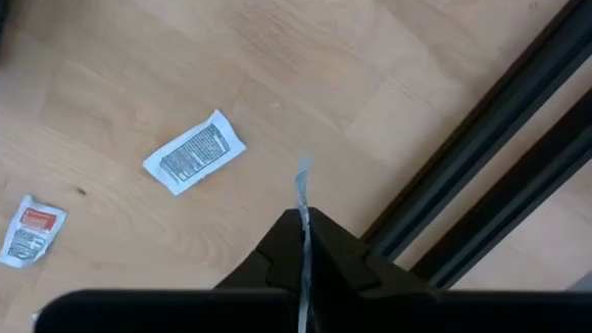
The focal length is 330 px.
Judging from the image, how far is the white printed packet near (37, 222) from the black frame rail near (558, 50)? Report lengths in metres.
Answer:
0.351 m
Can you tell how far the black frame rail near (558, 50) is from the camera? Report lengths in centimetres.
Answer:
18.7 cm
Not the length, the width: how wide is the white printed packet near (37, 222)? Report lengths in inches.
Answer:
1.2 in
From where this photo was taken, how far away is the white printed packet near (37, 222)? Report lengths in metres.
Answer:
0.234 m
